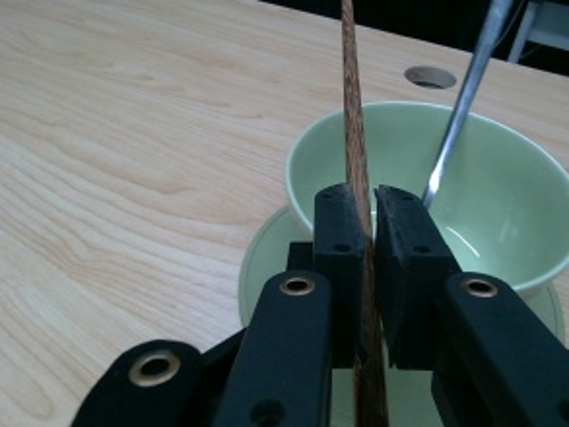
How far does the spot at pixel (354, 360) lie from the point of view of this shot?
Close to 8.2 centimeters.
What's the additional depth of the spot at pixel (550, 140) compared with the spot at pixel (10, 379)?
Around 12.4 centimeters, I think.
Guess how far the spot at pixel (68, 8) is from the lens.
51.5 centimeters, roughly.
I want to know how far the bowl at (502, 195) is from the camera.
Its depth is about 19.9 centimeters.
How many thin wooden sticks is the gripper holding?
Just one.
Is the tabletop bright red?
No, the tabletop is a light wood colour.
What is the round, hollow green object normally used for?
It is normally used for holding food such as soup or rice.
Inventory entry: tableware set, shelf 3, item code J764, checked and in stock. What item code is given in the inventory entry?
J764
